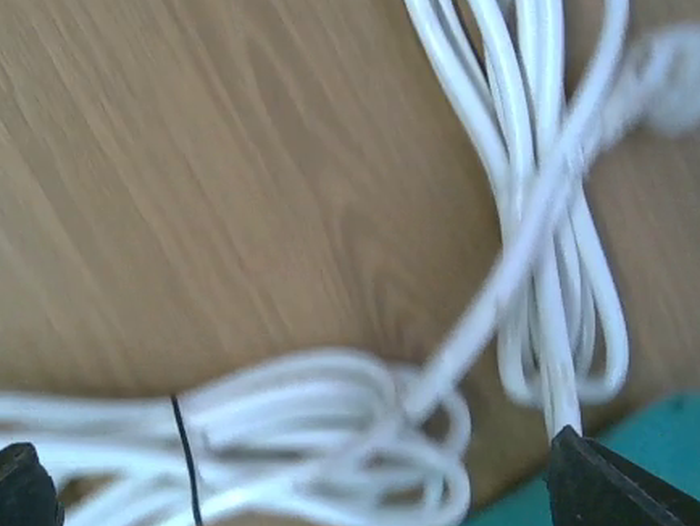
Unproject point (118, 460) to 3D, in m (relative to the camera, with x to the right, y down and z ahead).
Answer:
(-0.063, 0.054, 0.168)

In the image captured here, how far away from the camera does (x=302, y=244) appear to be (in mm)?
202

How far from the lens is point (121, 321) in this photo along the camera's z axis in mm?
188

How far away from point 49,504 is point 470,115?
0.535 feet

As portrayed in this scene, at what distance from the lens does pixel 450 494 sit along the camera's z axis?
0.641ft

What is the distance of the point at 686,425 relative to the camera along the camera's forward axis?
0.732 ft

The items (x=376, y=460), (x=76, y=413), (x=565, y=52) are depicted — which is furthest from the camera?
(x=565, y=52)

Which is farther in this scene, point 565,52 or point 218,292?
point 565,52

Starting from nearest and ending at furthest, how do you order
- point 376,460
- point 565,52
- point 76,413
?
point 76,413
point 376,460
point 565,52

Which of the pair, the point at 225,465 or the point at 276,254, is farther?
the point at 276,254

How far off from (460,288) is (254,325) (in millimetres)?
72

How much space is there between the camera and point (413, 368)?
0.217m

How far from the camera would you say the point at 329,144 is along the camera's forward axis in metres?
0.201

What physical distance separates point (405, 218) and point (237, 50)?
7.5cm

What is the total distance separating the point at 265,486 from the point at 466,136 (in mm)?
128

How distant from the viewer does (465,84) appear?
198 mm

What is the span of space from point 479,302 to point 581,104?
0.068 m

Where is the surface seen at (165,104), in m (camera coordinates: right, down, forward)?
(-0.056, -0.048, 0.186)

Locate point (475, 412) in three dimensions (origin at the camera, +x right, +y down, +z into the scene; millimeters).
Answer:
(43, 52, 225)

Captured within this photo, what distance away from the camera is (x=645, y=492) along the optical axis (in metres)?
0.070

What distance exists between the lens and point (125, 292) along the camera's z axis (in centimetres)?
18.8

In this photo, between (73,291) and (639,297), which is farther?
(639,297)

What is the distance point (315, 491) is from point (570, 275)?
0.105 meters
